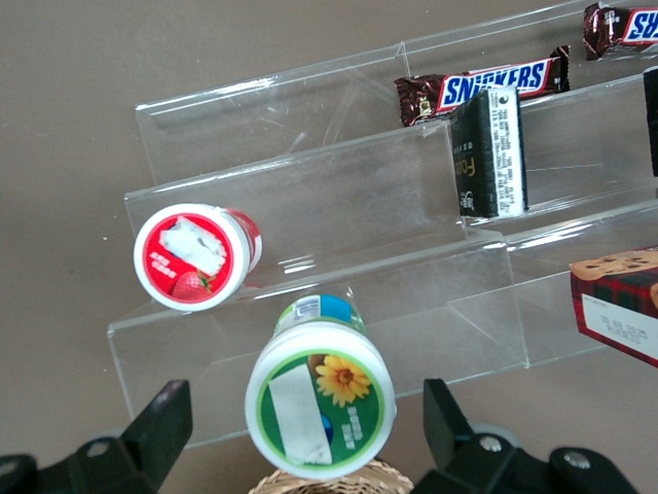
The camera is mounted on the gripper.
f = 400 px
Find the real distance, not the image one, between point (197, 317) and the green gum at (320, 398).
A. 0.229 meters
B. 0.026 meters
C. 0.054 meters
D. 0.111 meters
D
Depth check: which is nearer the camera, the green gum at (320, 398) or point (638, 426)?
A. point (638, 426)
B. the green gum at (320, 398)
B
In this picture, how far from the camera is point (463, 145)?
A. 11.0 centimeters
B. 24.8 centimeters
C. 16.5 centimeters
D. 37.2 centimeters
B
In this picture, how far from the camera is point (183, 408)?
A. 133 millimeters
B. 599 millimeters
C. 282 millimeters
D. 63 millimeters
A
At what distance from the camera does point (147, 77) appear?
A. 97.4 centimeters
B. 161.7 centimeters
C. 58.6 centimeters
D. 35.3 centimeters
D
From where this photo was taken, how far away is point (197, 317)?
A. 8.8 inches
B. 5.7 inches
A
